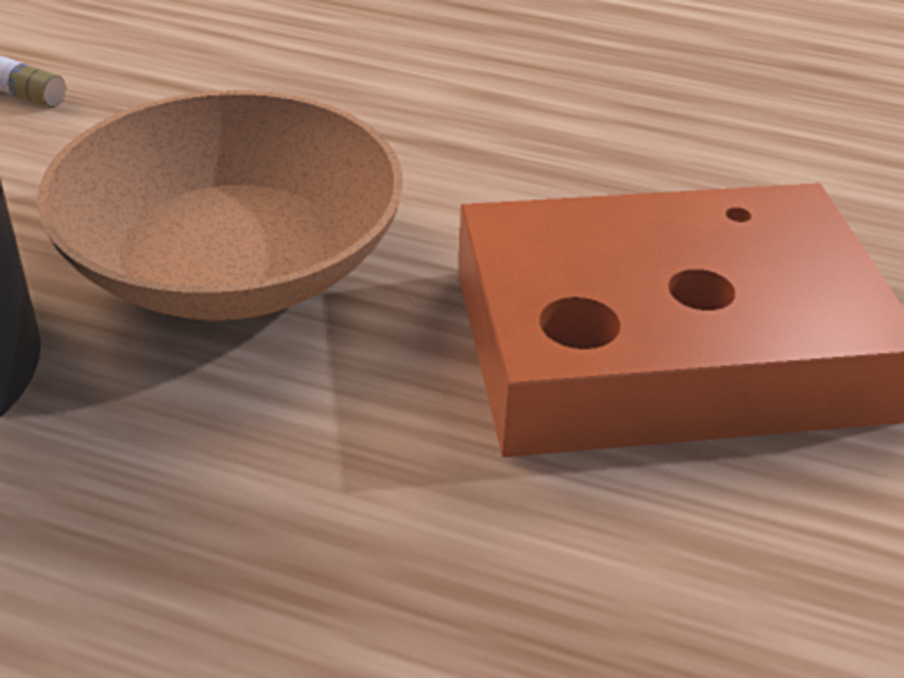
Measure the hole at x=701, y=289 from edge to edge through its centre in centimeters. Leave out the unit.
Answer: 1.6
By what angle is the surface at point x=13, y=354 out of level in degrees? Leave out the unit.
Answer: 90
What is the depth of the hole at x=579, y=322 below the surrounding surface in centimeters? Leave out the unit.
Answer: 1.4
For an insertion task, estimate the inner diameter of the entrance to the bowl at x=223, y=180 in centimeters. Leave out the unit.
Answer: 8.6
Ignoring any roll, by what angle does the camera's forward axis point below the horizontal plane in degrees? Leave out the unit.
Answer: 41
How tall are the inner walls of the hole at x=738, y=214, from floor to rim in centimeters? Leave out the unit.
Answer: 0.3
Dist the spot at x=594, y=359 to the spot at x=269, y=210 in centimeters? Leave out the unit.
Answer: 11.2
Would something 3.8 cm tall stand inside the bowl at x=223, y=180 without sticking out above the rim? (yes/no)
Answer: No.
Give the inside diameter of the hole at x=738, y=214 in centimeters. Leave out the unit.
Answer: 0.7
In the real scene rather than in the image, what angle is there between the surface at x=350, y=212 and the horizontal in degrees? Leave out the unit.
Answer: 44
